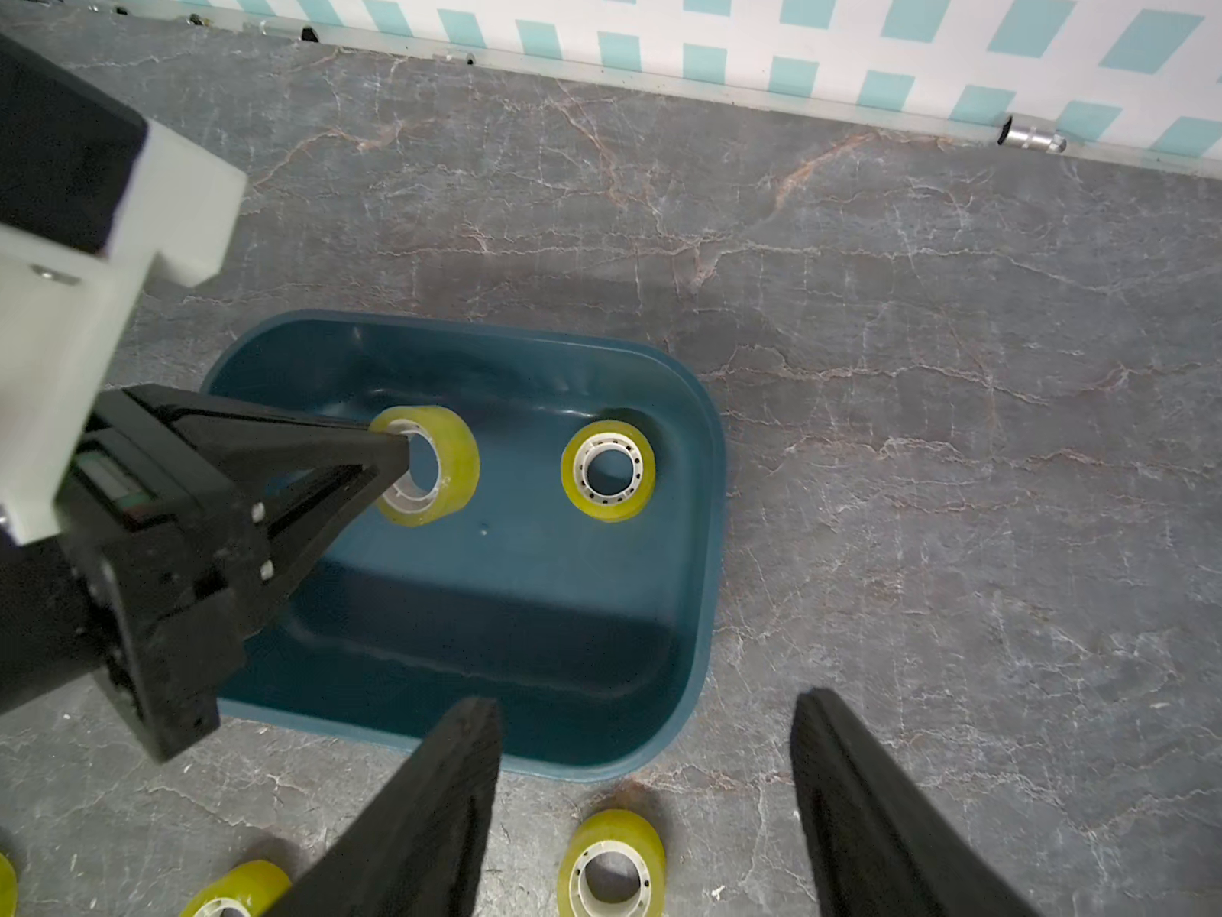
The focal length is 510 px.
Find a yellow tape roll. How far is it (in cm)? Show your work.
Location: (612, 832)
Edges: (562, 863), (665, 863)
Span in the image = 665 - 562 = 103 px
Actual span ≈ 4.6 cm
Distance = focal length · actual span / span in the image = 510 · 4.6 / 103 = 22.8 cm
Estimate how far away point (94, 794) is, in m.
0.267
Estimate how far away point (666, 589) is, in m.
0.264
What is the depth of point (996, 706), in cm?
24.5
